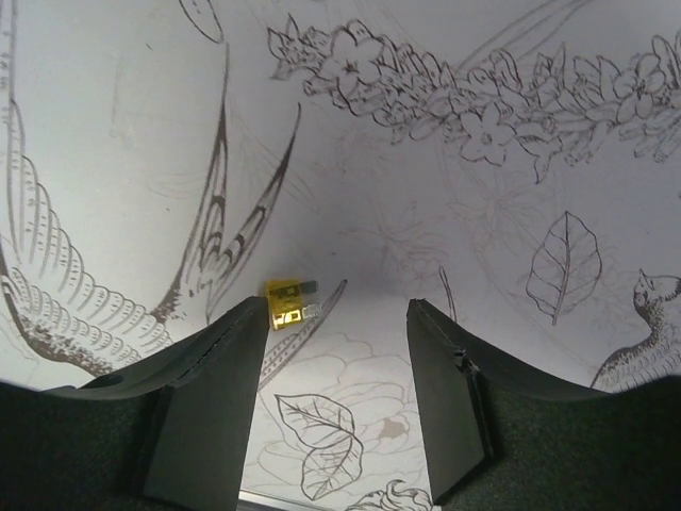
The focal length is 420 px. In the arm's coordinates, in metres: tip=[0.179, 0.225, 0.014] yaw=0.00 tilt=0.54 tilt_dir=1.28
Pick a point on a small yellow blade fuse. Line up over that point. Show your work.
Small yellow blade fuse: at (292, 298)
Where the gripper would land: (325, 299)
Gap right in the picture ≈ -0.013 m
Gap up in the picture ≈ 0.002 m
Picture right, in the arm's axes = (cos(yaw), sin(yaw)) = (cos(0.00), sin(0.00)) = (1.000, 0.000)
Picture up, in the arm's axes = (-sin(yaw), cos(yaw)) = (0.000, 1.000)
Move = gap right × picture right + gap up × picture up = -0.013 × (1.000, 0.000) + 0.002 × (0.000, 1.000) = (-0.013, 0.002) m
New position = tip + move = (0.179, 0.225) + (-0.013, 0.002) = (0.166, 0.227) m
Distance to move = √((-0.013)² + 0.002²) = 0.013 m
Lined up before moving (within 0.02 m)? 0.013 < 0.02, so yes
